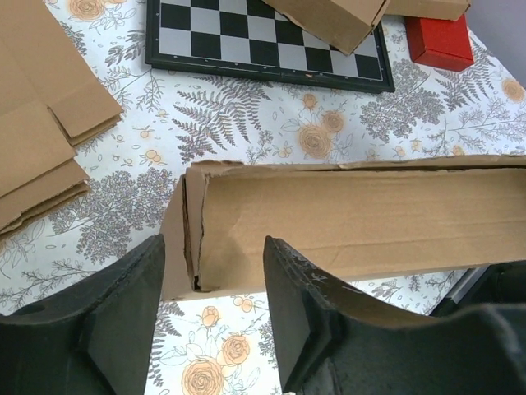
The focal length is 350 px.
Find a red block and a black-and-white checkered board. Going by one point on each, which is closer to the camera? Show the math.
Red block: pixel (437, 37), depth ≈ 49.4 cm
Black-and-white checkered board: pixel (227, 37), depth ≈ 41.7 cm
Depths: 41.7 < 49.4
Answer: black-and-white checkered board
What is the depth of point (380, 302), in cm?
8.0
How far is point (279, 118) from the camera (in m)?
0.42
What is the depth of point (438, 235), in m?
0.20
